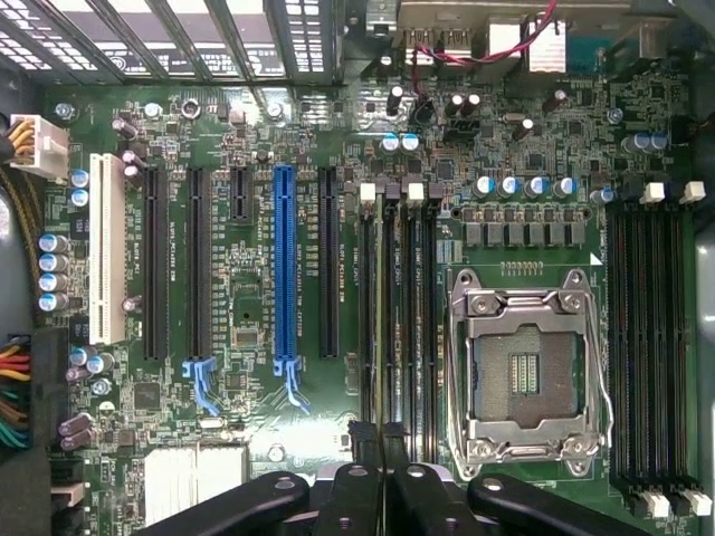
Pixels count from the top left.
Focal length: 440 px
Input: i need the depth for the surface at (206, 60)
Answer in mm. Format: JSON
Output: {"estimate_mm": 192}
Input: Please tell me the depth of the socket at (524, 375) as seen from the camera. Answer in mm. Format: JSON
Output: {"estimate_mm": 214}
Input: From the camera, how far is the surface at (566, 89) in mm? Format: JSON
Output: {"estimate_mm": 221}
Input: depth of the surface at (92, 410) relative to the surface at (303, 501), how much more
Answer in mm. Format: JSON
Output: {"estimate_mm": 118}
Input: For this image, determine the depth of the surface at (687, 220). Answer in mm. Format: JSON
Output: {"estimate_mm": 221}
